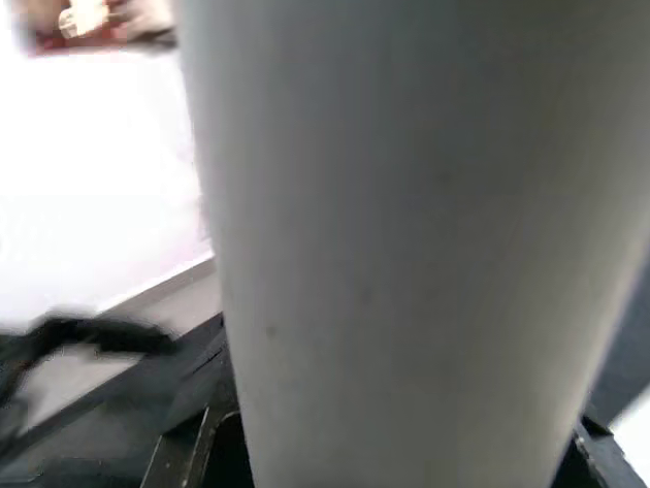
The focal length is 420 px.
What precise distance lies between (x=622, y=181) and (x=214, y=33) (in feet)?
0.155

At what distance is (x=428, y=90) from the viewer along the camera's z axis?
4.0 cm

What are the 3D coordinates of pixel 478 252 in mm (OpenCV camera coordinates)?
(17, 1, 46)

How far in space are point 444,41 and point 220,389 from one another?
0.189 feet

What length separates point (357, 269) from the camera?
0.161ft

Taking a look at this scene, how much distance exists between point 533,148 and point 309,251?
0.027m

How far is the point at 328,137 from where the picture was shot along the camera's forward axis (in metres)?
0.044

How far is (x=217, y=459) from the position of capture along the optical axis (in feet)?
0.200

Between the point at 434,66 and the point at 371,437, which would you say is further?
the point at 371,437

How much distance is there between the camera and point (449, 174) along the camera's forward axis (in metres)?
0.043

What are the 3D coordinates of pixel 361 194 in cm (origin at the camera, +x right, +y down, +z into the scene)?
(0.4, -0.5, 4.5)

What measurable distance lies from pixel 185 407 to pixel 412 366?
0.037 metres

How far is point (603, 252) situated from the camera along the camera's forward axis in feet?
0.161

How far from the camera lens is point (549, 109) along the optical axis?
0.131 feet

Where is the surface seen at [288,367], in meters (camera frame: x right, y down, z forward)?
(-0.005, 0.017, 0.059)

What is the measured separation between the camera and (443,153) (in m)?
0.042

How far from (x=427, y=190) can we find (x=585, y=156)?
0.64 inches

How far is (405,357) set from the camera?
53 millimetres
